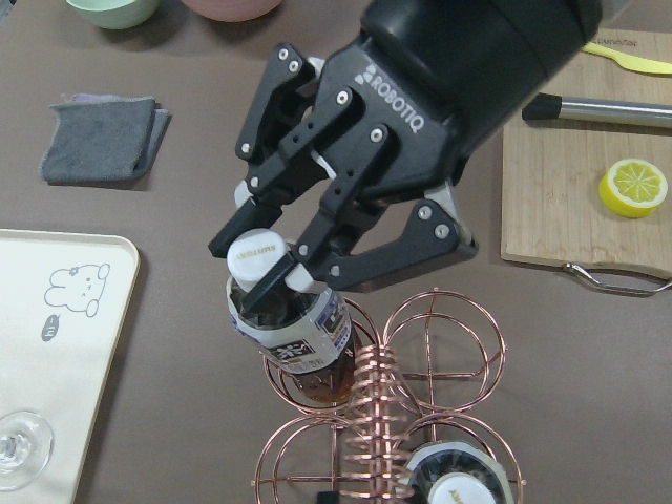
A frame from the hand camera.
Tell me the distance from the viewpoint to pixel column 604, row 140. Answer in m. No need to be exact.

Looks like 0.54 m.

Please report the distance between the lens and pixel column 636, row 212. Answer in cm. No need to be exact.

Pixel column 636, row 212 sits about 48 cm away.

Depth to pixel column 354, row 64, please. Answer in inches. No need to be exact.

8 in.

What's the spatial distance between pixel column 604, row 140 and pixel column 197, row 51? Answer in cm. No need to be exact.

They're about 51 cm apart.

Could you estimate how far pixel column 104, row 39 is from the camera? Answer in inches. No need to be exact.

I'd say 26 in.

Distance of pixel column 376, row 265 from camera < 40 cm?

yes

